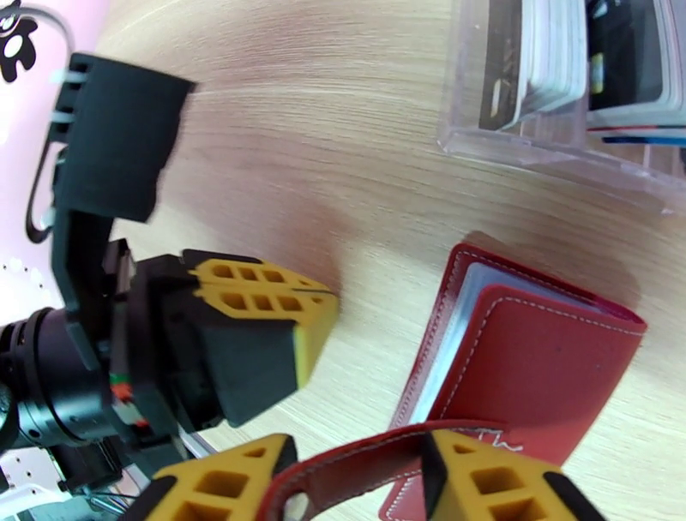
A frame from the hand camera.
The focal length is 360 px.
- Tell me whether the point at (358, 308) is closer to the camera than the point at (569, 71). Return JSON.
- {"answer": false}
- I want the depth gap: how far behind the cards located at (556, 50) is the point at (286, 162) (millimetres)? Return JSON.
- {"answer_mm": 113}
- Is the point at (553, 428) less than 300 millimeters from the camera? Return JSON.
- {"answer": true}
